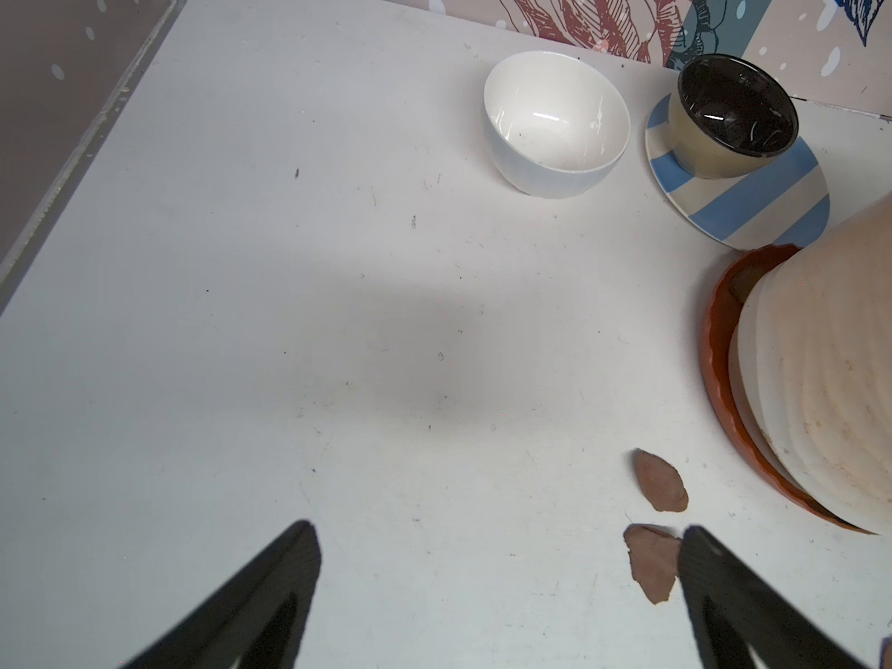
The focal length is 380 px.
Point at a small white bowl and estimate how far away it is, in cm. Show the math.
Location: (558, 121)
Edges: (554, 52), (561, 197)
Size in the image = √((561 - 554)² + (197 - 52)²) = 145 px
Actual size ≈ 12.0 cm
Depth = focal length × actual size / size in the image = 380 × 12.0 / 145 = 31.4 cm
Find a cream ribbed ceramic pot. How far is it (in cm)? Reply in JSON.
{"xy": [889, 335], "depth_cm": 18.3}
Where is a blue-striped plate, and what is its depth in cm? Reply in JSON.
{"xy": [755, 210], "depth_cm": 37.1}
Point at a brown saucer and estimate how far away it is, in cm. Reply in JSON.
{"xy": [759, 261], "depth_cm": 33.3}
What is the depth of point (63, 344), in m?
0.24
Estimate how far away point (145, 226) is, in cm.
27.1
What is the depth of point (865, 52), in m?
0.46
